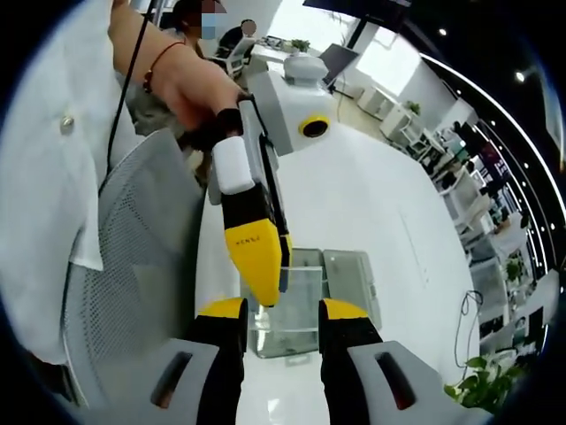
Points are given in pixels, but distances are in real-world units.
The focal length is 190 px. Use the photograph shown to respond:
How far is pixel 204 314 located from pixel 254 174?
8.1 cm

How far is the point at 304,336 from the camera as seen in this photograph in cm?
25.2

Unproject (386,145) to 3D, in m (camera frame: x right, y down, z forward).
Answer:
(0.550, -0.384, 0.849)

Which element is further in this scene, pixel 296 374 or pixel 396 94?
pixel 396 94

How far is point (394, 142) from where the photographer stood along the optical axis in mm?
3168

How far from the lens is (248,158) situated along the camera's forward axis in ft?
0.337

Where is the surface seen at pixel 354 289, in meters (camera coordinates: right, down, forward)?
(0.127, 0.130, 0.304)

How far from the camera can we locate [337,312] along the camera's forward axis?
85mm

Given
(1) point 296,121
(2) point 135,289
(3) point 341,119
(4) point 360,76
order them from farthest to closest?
(4) point 360,76, (3) point 341,119, (2) point 135,289, (1) point 296,121

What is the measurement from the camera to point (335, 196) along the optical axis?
454mm

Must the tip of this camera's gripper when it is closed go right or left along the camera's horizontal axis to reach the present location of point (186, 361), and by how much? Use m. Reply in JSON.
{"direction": "left", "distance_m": 0.040}

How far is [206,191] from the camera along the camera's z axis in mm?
335

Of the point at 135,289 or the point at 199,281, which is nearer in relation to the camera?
the point at 135,289

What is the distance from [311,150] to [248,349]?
517 millimetres

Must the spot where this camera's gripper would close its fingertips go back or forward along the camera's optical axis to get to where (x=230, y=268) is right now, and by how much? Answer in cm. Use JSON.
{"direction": "forward", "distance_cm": 15.3}

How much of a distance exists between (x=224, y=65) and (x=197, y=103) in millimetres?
2330

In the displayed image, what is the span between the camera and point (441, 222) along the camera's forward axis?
66.3 cm

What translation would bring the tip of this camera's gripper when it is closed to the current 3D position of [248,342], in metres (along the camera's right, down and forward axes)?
(-0.055, 0.121, 0.100)

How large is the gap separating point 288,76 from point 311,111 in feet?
0.121

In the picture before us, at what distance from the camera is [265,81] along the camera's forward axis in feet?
0.383

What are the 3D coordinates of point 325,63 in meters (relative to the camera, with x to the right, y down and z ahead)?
(0.207, -0.758, 0.678)

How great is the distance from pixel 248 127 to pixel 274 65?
883mm

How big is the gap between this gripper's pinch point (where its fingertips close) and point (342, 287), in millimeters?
206

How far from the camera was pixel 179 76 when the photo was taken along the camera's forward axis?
114mm

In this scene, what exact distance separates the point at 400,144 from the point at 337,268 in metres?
4.001

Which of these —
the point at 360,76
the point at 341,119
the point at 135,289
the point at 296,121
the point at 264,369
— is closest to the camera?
the point at 296,121

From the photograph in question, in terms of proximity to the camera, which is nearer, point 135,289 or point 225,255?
point 135,289
